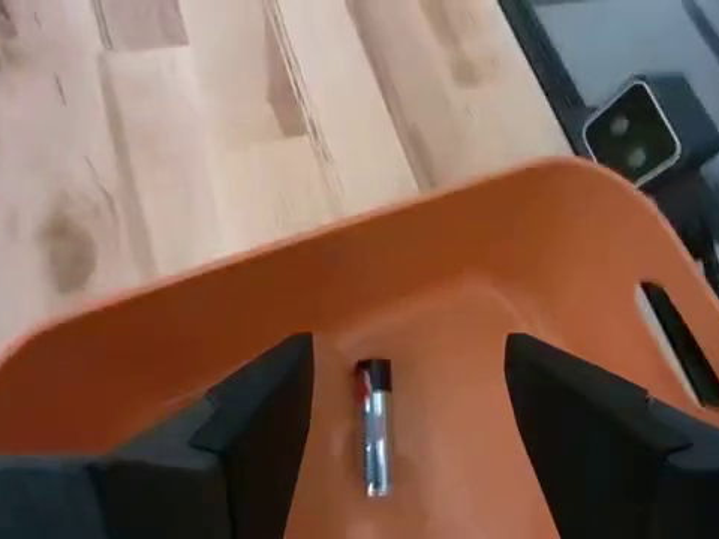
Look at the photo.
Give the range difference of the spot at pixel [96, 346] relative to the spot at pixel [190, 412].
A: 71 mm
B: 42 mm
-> A
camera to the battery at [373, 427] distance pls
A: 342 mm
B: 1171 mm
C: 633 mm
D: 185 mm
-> D
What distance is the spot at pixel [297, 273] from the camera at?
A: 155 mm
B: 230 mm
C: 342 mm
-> A
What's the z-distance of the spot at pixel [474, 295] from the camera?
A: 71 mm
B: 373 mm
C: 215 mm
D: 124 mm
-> C
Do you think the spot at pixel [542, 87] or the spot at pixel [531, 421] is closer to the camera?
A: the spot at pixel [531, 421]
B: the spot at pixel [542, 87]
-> A
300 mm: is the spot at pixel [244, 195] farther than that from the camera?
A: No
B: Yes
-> A
